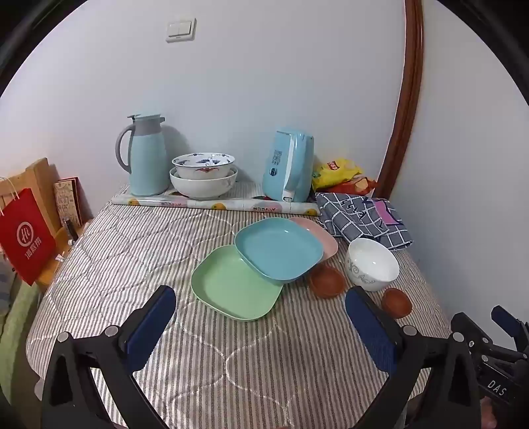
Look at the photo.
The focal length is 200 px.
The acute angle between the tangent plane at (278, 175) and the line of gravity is 9°.
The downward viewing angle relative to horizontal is 33°.
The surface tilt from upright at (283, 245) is 81°.
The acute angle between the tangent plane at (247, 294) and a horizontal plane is 6°.
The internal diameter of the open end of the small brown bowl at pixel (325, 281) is 0.06 m.
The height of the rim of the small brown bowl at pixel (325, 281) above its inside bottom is 0.02 m.
